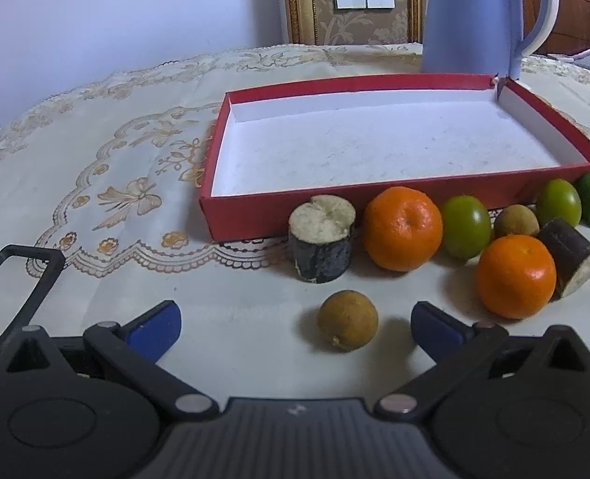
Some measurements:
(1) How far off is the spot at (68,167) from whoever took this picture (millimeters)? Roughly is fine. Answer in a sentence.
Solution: I'd say 320 millimeters.
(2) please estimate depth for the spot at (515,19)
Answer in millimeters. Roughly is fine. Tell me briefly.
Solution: 316 millimeters.
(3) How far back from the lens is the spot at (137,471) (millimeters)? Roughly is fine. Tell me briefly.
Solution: Close to 42 millimeters.
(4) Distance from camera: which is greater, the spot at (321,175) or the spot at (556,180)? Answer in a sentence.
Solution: I'd go with the spot at (321,175).
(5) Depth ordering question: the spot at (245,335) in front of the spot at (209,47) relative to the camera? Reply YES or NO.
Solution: YES
